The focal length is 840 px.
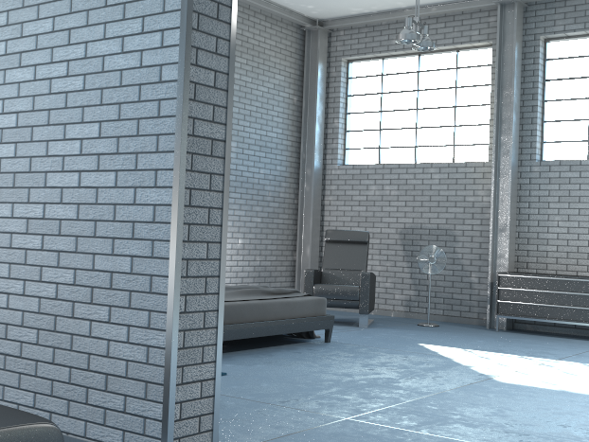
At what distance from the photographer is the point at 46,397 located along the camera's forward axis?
3.77 meters

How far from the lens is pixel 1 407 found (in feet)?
9.60

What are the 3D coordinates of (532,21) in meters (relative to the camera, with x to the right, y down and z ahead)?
(2.85, -2.40, 10.08)

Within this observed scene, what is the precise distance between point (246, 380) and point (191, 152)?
103 inches

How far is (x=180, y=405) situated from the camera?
3381mm

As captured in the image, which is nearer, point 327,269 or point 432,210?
point 327,269

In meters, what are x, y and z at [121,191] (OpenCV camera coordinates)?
(-0.73, -0.12, 3.54)

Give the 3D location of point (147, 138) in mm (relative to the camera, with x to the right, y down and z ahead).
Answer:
(-608, -340, 3461)

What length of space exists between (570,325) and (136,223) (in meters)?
7.37

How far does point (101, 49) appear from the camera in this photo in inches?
144

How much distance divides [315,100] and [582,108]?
11.5 feet

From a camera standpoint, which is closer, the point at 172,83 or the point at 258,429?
the point at 172,83

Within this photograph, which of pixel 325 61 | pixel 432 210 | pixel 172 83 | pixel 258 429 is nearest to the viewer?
pixel 172 83

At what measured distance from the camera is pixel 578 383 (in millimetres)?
6141

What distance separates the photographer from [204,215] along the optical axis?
137 inches

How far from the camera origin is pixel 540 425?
464 cm

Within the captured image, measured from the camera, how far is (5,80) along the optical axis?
4.05 m

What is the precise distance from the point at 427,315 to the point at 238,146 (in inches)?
125

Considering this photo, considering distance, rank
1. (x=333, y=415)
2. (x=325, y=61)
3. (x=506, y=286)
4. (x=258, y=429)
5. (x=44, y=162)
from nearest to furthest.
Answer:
(x=44, y=162) < (x=258, y=429) < (x=333, y=415) < (x=506, y=286) < (x=325, y=61)

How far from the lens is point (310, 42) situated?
11.7m

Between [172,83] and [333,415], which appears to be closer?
[172,83]

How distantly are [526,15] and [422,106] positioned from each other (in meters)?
1.76

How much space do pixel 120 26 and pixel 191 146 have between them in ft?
2.14
